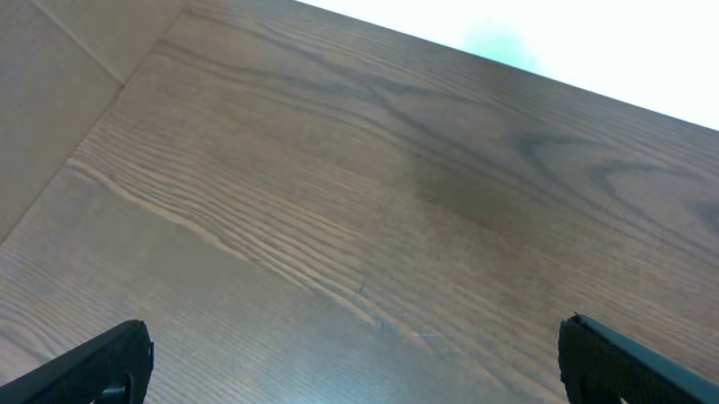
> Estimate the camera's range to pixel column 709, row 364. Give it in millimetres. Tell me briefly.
That's 342 millimetres.
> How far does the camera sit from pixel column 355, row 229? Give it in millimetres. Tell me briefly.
That's 428 millimetres.
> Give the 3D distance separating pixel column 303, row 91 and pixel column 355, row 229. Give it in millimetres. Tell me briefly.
Around 202 millimetres, point to point.
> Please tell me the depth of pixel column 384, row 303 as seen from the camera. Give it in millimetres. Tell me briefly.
Looks like 396 millimetres.
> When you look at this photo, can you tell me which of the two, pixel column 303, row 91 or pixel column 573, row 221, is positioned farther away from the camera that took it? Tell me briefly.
Pixel column 303, row 91 is farther.
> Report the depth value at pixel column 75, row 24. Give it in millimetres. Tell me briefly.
It's about 449 millimetres away.
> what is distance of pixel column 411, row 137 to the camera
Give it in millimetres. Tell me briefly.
459 millimetres from the camera.
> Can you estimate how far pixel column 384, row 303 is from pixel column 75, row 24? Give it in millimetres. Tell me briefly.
They're about 478 millimetres apart.
